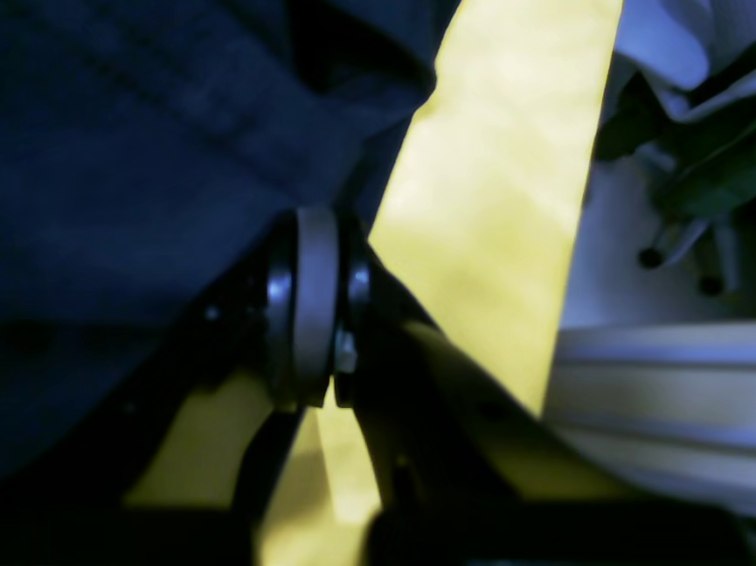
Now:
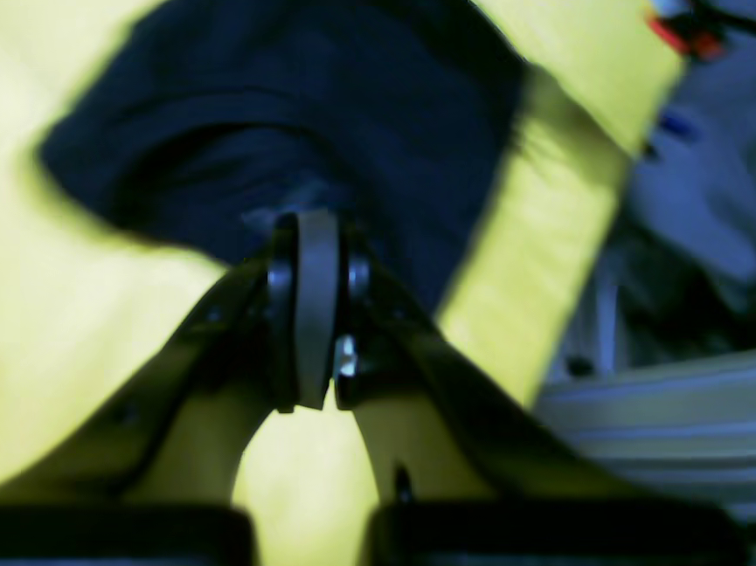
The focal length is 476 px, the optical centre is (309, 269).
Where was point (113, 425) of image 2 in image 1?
on the gripper
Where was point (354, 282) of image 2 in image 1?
on the gripper
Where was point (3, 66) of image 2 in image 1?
out of view
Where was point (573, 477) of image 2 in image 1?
on the gripper
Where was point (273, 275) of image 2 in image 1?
on the gripper
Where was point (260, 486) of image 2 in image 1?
out of view
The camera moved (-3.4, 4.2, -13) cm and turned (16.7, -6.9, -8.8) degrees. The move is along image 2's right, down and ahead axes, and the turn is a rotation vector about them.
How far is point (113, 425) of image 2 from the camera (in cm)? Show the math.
Same point in image 1: it moves with the camera, so can't triangulate
Estimated depth ≈ 6.2 cm
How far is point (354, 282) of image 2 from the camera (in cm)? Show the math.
Same point in image 1: it moves with the camera, so can't triangulate
Estimated depth ≈ 9.6 cm
